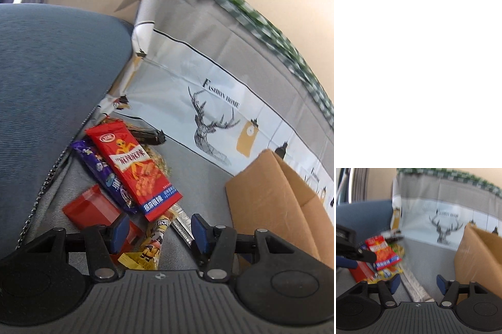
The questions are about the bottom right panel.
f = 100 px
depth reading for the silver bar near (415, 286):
0.201 m
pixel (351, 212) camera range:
0.211 m
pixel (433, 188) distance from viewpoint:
0.468 m
